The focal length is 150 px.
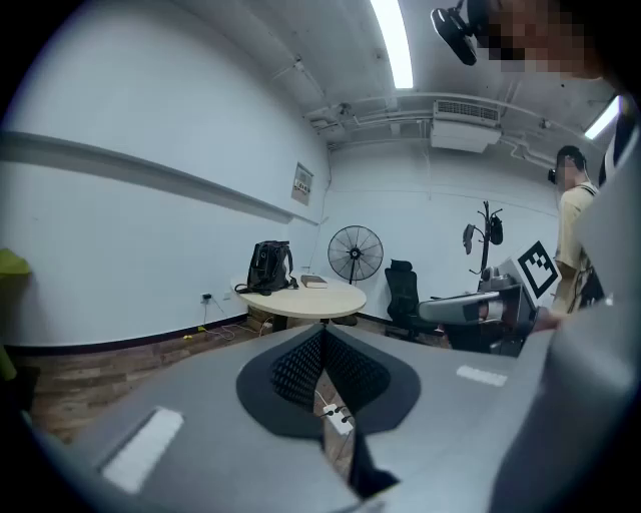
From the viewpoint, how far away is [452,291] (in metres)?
1.729

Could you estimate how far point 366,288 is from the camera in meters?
2.316

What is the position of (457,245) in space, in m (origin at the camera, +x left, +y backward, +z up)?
(-1.903, -1.725, 0.086)

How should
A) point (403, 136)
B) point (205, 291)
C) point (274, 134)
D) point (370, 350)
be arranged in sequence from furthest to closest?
point (403, 136), point (274, 134), point (205, 291), point (370, 350)

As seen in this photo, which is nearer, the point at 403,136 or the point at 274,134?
the point at 274,134

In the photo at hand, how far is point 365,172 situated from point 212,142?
2.245m

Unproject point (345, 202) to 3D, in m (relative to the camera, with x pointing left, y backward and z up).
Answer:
(-0.388, -2.540, 0.857)

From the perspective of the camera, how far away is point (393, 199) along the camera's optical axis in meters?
2.173

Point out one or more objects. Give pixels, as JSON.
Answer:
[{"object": "coat stand", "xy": [485, 234]}]

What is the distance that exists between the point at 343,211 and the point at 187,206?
2.170 m

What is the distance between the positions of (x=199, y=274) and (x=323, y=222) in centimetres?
204.5

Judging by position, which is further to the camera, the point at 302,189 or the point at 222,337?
the point at 302,189

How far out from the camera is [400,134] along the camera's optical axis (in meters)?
2.029

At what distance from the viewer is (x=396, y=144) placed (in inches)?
83.67

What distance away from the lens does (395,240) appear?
2146 mm

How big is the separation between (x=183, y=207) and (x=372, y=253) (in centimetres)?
214.6

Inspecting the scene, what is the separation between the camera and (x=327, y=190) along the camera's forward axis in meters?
2.701

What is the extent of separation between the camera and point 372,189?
2.328 meters
